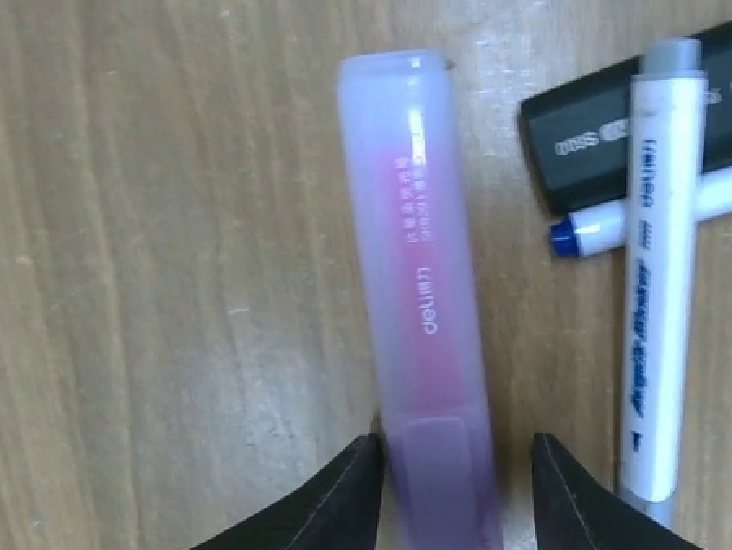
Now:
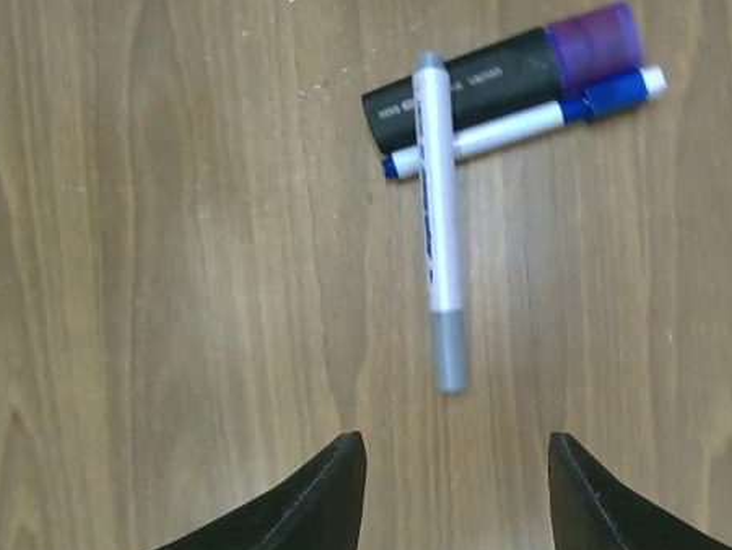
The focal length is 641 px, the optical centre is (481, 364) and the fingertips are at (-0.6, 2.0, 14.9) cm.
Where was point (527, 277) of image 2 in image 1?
out of view
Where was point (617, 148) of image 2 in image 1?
out of view
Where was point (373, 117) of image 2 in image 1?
[543, 150]
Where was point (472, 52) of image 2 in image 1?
out of view
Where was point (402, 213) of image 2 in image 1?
[577, 311]
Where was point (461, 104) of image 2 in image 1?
[713, 132]
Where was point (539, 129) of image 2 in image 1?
out of view
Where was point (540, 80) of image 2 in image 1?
out of view
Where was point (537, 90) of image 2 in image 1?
out of view
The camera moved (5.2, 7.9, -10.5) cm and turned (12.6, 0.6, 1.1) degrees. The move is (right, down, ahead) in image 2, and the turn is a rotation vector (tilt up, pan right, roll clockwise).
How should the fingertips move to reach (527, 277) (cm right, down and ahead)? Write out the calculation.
In image 1: out of view, so can't triangulate
Depth by eye ≈ 25.2 cm
Right of the camera = (x - centre x) · depth / focal length = (527 - 481) · 25.2 / 641 = 1.8 cm
Down from the camera = (y - centre y) · depth / focal length = (277 - 364) · 25.2 / 641 = -3.4 cm
Offset = (right, down, depth) - fingertips = (1.8, -3.4, 25.2) - (-0.6, 2.0, 14.9) = (2.4, -5.4, 10.3) cm
Between the fingers? no
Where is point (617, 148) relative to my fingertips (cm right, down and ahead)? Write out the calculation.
In image 1: out of view, so can't triangulate
Depth by eye ≈ 25.3 cm
Right of the camera = (x - centre x) · depth / focal length = (617 - 481) · 25.3 / 641 = 5.4 cm
Down from the camera = (y - centre y) · depth / focal length = (148 - 364) · 25.3 / 641 = -8.5 cm
Offset = (right, down, depth) - fingertips = (5.4, -8.5, 25.3) - (-0.6, 2.0, 14.9) = (6.0, -10.5, 10.4) cm
Between the fingers? no
